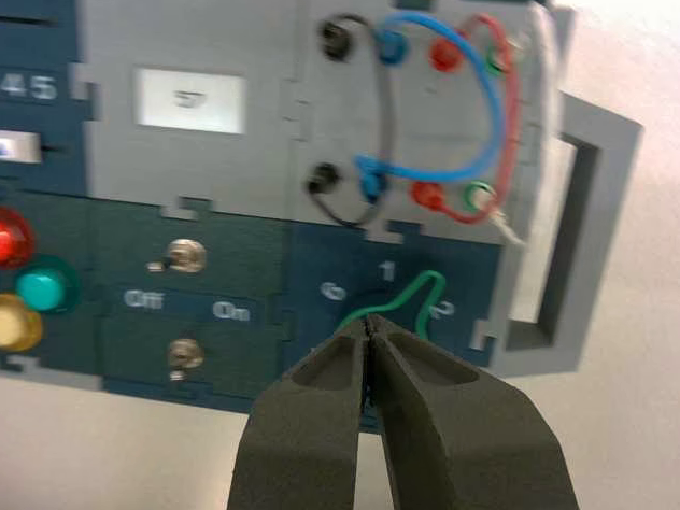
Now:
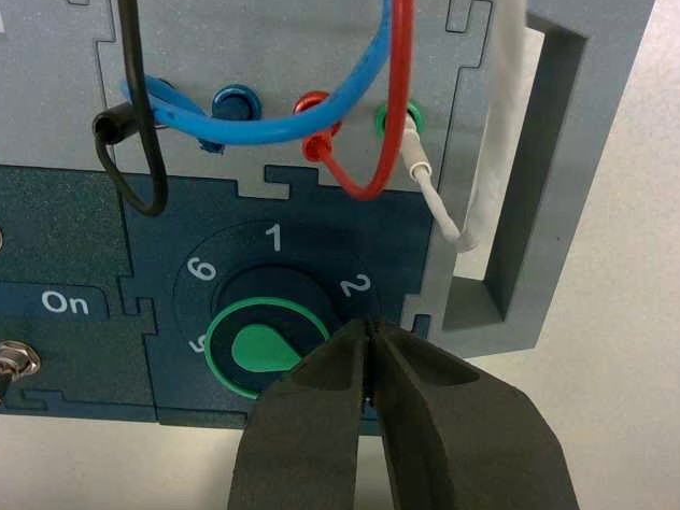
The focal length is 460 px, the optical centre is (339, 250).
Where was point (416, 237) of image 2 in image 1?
[488, 276]
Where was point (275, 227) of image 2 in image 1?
[387, 263]
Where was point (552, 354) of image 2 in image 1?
[591, 407]
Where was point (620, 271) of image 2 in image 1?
[646, 333]
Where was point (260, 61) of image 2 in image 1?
[394, 156]
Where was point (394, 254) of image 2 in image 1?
[470, 287]
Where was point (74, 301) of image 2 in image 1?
[238, 310]
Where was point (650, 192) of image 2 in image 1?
[666, 266]
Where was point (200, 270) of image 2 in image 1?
[333, 292]
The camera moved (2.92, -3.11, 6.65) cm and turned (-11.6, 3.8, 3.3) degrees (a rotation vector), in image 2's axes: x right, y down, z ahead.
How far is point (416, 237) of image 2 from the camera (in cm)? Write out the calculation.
Match in image 1: (488, 276)
Lens distortion: small
With the camera's turn undone = (488, 276) rotated by (11.6, -3.8, -3.3) degrees = (455, 175)
Shift in y = 175 - 237 = -62 px
Pixels from centre = 175 - 250 = -75 px
Depth = (focal length * move down - pixels from centre * move ahead) / shift = (460 * (-3.11) - (-75) * 6.65) / (-62) = (-1430.6 - (-498.75)) / (-62) = -931.85 / (-62) = 15.0 cm
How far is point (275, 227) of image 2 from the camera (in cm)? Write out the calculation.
Match in image 1: (387, 263)
Lens distortion: small
With the camera's turn undone = (387, 263) rotated by (11.6, -3.8, -3.3) degrees = (355, 167)
Shift in x = 355 - 275 = 80 px
Pixels from centre = 355 - 339 = 16 px
Depth = (focal length * move right - pixels from centre * move ahead) / shift = (460 * 2.92 - 16 * 6.65) / 80 = (1343.2 - 106.4) / 80 = 1236.8 / 80 = 15.5 cm
